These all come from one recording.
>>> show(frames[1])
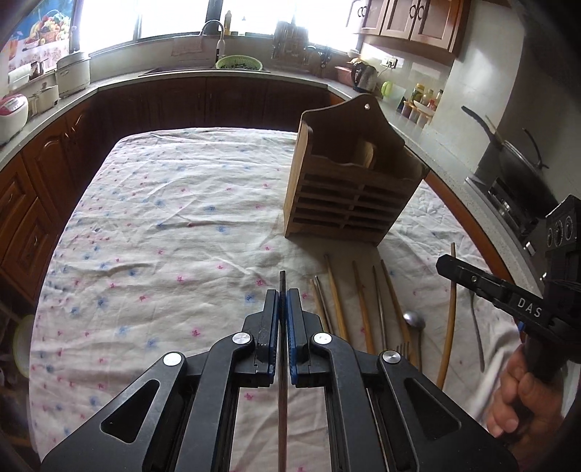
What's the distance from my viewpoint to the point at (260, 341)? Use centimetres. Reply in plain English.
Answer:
Around 8 cm.
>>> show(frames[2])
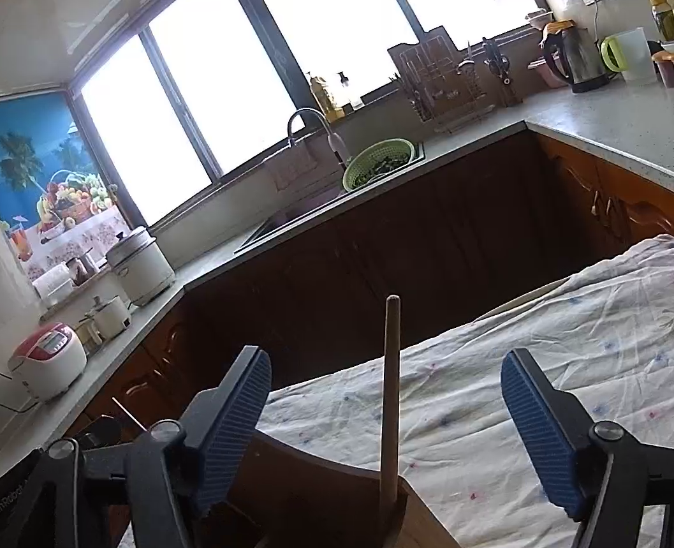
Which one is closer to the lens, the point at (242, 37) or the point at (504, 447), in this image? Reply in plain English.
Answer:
Should be the point at (504, 447).
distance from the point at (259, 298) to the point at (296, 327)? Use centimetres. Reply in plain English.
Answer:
Best guess: 18 cm.
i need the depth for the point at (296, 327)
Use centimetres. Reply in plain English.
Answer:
It's about 153 cm away.
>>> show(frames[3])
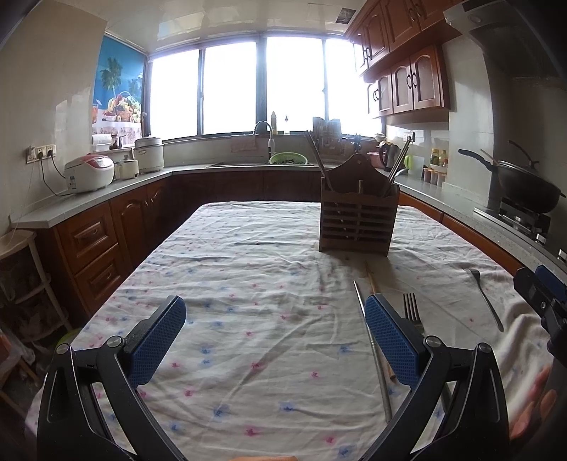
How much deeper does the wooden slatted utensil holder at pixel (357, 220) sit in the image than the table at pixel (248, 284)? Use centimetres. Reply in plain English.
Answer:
Roughly 6 cm.
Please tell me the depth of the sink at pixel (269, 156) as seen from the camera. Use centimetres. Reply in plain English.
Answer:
Depth: 185 cm.
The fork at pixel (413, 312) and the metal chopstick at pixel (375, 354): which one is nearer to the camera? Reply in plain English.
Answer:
Going with the metal chopstick.
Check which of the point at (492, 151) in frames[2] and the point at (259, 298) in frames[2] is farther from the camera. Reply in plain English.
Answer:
The point at (259, 298) in frames[2] is more distant.
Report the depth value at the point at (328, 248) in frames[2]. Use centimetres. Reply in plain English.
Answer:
Maybe 135 cm.
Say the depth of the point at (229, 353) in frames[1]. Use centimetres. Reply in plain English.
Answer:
Roughly 7 cm from the viewpoint.
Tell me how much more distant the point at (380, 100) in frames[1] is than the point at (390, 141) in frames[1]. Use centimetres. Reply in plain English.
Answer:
Around 88 cm deeper.
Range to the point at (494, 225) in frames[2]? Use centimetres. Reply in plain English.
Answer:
Depth: 121 cm.
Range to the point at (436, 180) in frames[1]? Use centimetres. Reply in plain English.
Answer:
54 cm from the camera.
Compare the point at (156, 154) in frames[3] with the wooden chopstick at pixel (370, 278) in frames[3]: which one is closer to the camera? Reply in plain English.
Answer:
The wooden chopstick at pixel (370, 278) in frames[3], it seems.
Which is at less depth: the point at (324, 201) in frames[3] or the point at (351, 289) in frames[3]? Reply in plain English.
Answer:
The point at (351, 289) in frames[3] is closer to the camera.
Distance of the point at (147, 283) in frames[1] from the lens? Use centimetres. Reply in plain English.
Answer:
21 cm or so.
